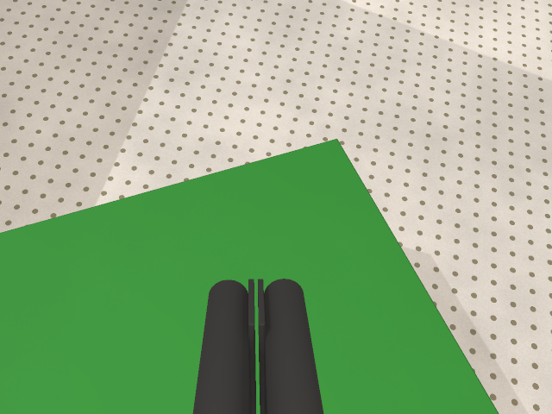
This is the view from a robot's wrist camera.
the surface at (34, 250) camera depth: 21.2 cm
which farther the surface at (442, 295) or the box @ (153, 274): the surface at (442, 295)
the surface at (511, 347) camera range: 28.4 cm
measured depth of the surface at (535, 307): 29.6 cm
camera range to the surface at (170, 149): 32.7 cm
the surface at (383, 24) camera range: 40.0 cm
